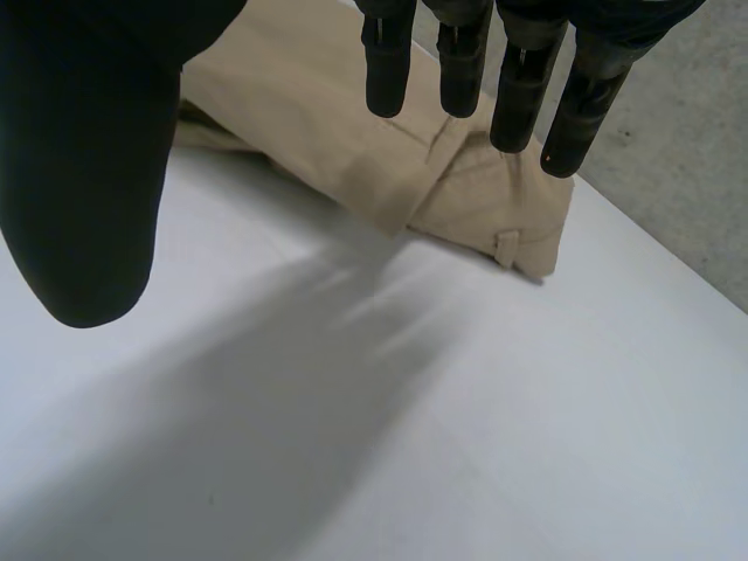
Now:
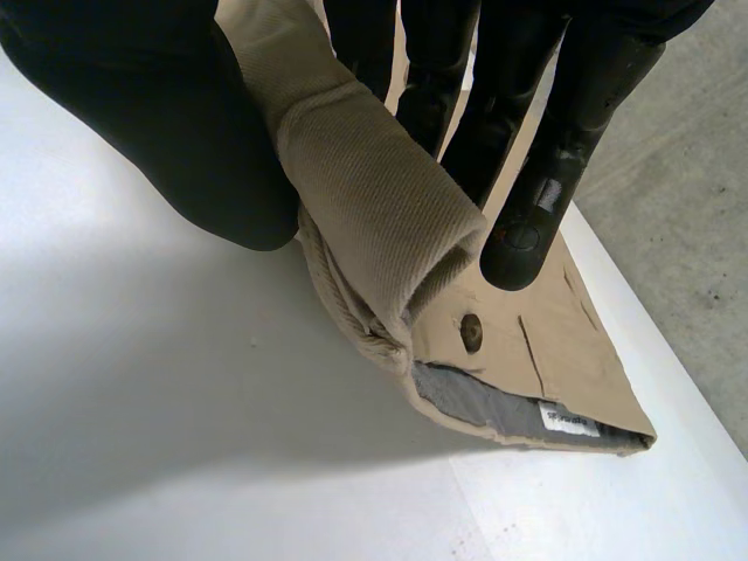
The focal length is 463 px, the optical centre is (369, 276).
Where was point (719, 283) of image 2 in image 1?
[625, 119]
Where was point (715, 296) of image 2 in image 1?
[626, 133]
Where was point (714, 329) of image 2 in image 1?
[632, 162]
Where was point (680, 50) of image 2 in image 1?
out of view
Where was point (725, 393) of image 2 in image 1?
[658, 217]
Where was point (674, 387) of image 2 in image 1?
[610, 227]
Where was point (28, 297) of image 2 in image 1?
out of view
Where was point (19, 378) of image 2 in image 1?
out of view
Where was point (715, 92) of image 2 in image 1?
out of view
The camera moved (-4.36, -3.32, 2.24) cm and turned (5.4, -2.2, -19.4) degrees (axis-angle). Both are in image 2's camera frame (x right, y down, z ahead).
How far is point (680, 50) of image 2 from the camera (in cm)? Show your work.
Match in image 1: out of view, so can't triangulate
Estimated depth ≈ 59.8 cm
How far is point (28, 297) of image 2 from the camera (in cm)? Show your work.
Match in image 1: out of view, so can't triangulate
Estimated depth ≈ 14.7 cm
